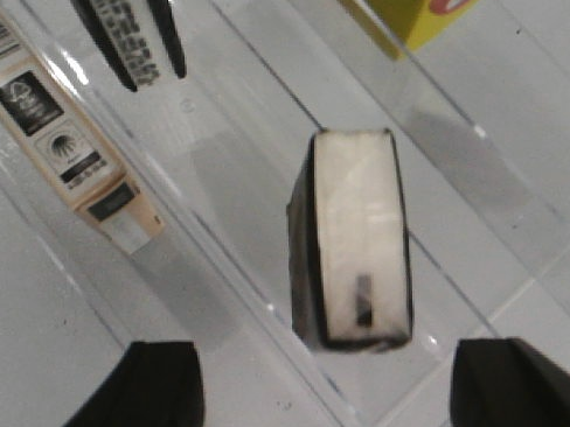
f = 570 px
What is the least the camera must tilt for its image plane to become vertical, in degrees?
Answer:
74
